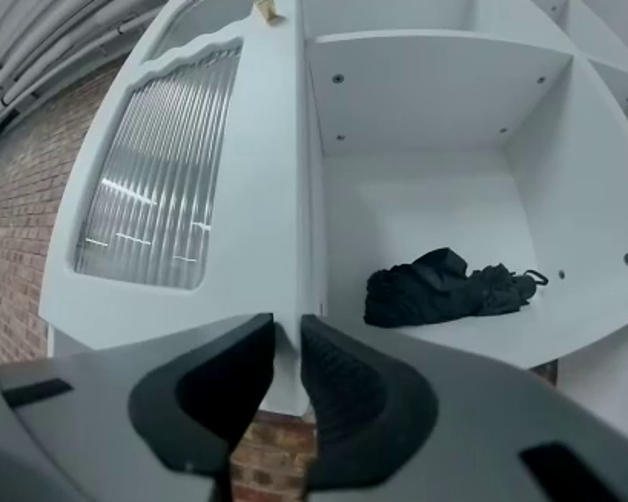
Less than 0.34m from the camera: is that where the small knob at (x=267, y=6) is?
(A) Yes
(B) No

A

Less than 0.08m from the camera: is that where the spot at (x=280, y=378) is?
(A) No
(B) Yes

A

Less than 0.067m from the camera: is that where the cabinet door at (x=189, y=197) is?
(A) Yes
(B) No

B

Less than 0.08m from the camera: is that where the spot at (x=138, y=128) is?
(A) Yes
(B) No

B

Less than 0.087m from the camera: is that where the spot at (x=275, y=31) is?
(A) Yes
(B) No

B

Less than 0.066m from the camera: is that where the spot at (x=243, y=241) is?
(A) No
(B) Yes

A

